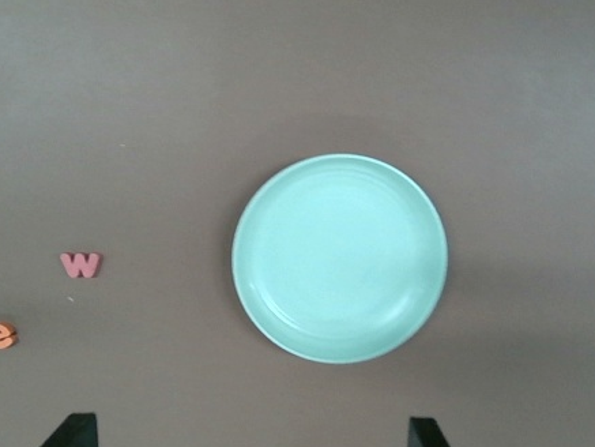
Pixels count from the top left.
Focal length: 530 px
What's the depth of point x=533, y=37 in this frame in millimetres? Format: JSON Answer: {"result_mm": 489}
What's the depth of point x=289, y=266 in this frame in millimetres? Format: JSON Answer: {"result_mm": 508}
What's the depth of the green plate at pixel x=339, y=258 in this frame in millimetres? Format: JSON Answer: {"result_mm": 509}
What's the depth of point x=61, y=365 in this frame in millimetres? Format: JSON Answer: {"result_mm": 524}
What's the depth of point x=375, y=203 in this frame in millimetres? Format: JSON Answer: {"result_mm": 501}
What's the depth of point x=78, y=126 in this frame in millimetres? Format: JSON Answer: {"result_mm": 490}
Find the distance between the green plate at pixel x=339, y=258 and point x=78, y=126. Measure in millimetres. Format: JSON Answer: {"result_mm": 276}
